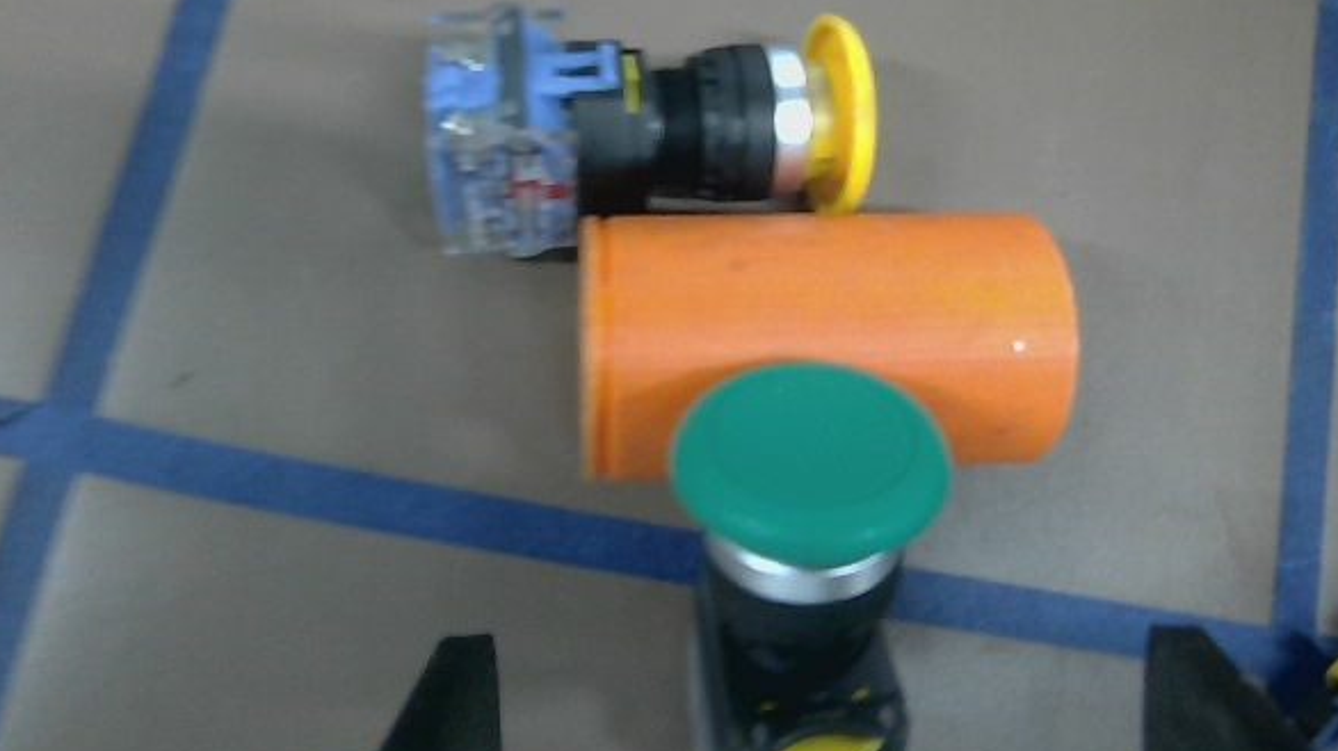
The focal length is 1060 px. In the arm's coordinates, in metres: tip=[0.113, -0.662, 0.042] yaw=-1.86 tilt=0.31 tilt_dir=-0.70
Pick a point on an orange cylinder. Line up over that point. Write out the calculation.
Orange cylinder: pixel (944, 304)
Where the gripper would land: (811, 654)
Error right in the picture ~ 0.025 m
Error up in the picture ~ 0.055 m
Picture right, in the arm's axes = (cos(yaw), sin(yaw)) = (cos(-1.86), sin(-1.86)) = (-0.285, -0.958)
Picture up, in the arm's axes = (-sin(yaw), cos(yaw)) = (0.958, -0.285)
Move = error right * picture right + error up * picture up = 0.025 * (-0.285, -0.958) + 0.055 * (0.958, -0.285) = (0.046, -0.040) m
New position = tip + move = (0.113, -0.662) + (0.046, -0.040) = (0.159, -0.702) m
Length of the move = sqrt(0.046**2 + (-0.040)**2) = 0.061 m
Lined up already (within 0.02 m)? 0.061 >= 0.02, so no
